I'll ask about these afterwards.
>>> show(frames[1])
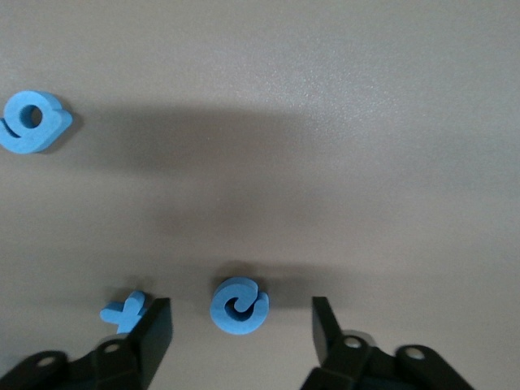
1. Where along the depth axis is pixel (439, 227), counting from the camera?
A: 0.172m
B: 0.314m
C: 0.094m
A
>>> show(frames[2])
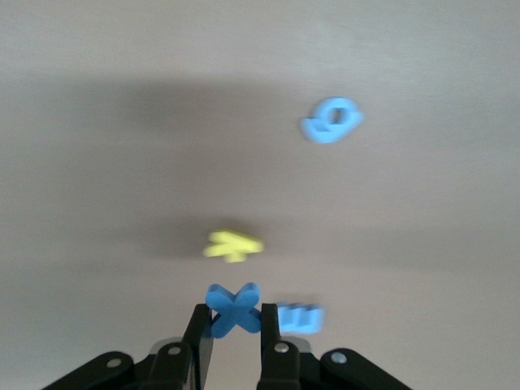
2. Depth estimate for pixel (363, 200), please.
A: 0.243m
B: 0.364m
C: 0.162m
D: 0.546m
A
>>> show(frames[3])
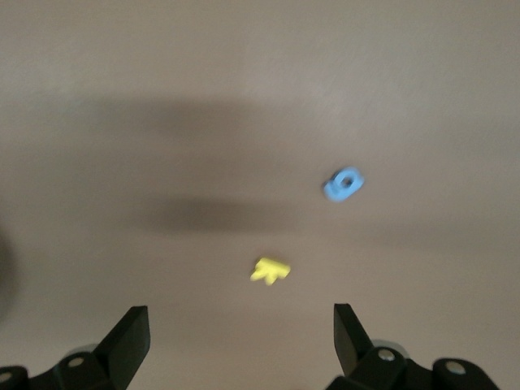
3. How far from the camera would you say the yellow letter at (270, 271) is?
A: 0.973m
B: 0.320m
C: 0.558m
B
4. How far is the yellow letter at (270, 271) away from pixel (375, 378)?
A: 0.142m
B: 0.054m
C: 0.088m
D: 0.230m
D
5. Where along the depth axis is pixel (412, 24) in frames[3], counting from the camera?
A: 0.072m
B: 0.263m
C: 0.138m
B
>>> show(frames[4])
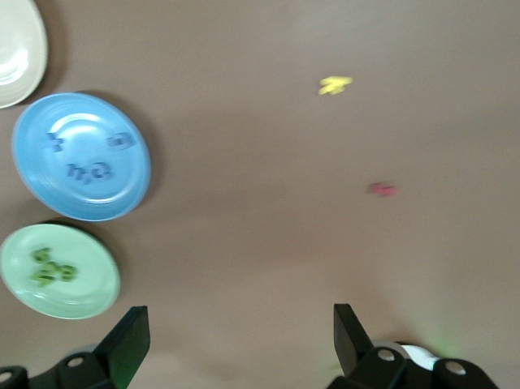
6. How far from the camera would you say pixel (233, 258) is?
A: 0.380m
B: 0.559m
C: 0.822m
B
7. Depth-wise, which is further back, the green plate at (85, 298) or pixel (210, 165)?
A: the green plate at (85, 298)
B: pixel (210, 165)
A
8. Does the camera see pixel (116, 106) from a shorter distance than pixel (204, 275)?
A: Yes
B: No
A
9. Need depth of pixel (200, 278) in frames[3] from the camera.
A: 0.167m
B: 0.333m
B
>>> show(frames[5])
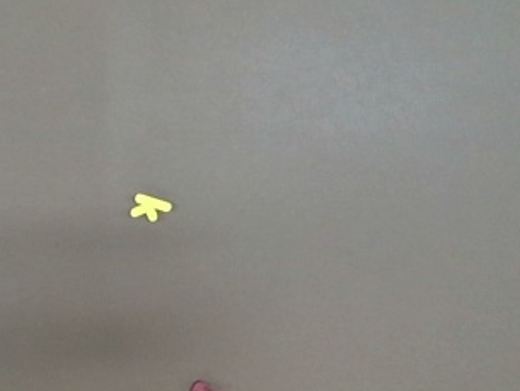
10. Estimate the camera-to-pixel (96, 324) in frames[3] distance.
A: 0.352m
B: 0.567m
A
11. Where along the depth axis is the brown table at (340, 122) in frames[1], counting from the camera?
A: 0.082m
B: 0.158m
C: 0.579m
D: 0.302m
B
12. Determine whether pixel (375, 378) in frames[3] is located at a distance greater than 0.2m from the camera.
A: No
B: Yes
A
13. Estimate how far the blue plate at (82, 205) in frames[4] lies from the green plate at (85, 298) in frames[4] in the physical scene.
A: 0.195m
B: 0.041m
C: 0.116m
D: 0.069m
A
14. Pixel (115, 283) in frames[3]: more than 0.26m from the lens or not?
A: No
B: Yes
B
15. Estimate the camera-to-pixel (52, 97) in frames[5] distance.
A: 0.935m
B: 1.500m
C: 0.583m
C
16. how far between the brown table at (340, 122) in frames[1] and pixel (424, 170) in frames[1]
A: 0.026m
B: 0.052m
B
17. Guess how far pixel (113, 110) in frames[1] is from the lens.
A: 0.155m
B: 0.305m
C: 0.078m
A
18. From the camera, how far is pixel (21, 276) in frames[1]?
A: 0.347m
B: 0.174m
B
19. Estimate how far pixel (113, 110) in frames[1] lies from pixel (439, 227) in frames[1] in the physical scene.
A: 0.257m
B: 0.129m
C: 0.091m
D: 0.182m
D
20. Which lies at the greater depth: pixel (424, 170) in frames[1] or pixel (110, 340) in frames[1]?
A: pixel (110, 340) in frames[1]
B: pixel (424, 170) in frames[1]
B
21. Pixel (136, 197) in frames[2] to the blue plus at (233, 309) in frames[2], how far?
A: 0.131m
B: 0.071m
A
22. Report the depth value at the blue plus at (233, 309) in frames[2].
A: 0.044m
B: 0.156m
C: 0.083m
B
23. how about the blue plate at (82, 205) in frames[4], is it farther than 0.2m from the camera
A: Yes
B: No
A
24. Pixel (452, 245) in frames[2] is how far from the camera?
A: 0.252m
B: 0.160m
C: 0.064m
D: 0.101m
A
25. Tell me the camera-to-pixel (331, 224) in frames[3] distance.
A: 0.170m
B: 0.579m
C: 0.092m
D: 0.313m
D
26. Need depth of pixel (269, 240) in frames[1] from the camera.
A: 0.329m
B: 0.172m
B
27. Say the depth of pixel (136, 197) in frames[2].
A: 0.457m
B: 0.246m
B
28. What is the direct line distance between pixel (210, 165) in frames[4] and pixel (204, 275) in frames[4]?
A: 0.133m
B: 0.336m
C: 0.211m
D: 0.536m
C
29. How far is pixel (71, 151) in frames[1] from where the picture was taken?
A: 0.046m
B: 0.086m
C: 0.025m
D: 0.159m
D
